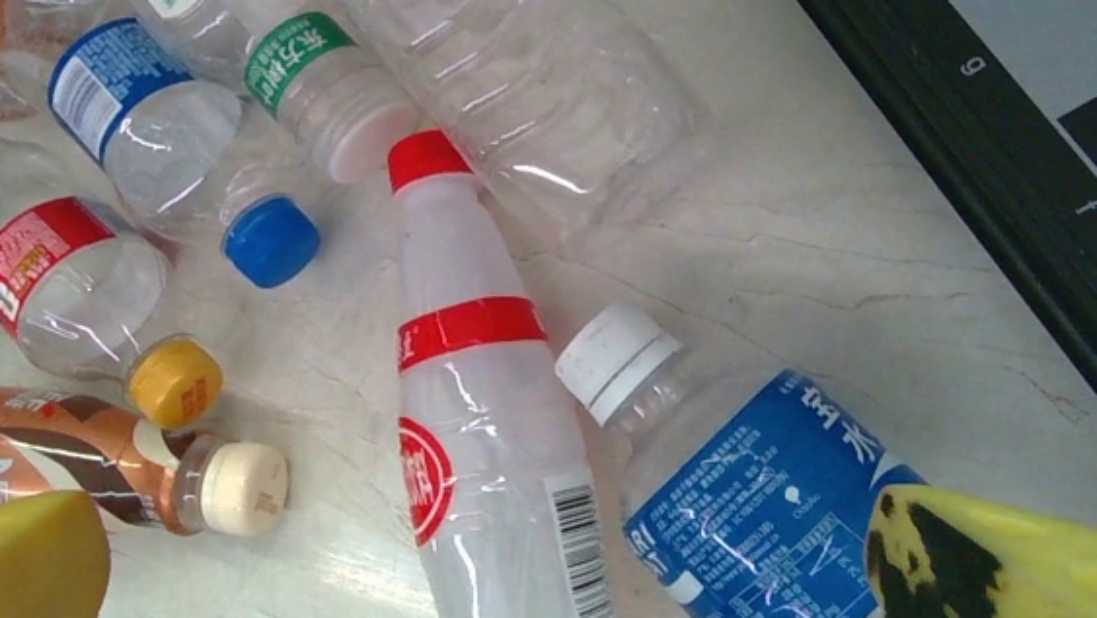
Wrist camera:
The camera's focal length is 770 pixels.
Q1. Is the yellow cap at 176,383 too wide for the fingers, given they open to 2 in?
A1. no

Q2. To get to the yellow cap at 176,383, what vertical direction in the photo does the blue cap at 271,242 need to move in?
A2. down

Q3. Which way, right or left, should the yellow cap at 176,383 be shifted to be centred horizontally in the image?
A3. right

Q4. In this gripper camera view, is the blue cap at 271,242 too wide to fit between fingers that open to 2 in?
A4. no

